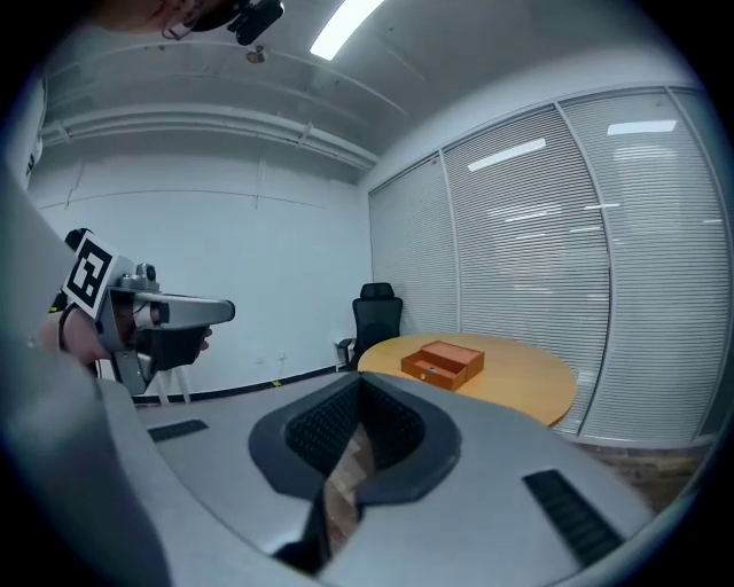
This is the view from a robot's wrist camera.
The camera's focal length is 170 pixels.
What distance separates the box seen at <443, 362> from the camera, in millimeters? Approx. 659 millimeters.
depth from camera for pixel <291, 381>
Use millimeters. Approx. 1862 millimeters.
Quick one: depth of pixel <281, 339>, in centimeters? Approx. 182.1 centimeters.
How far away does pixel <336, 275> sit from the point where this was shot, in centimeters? Approx. 220.4 centimeters.
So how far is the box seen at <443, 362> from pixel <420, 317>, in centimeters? Approx. 106.9 centimeters.
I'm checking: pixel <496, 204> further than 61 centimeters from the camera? Yes.
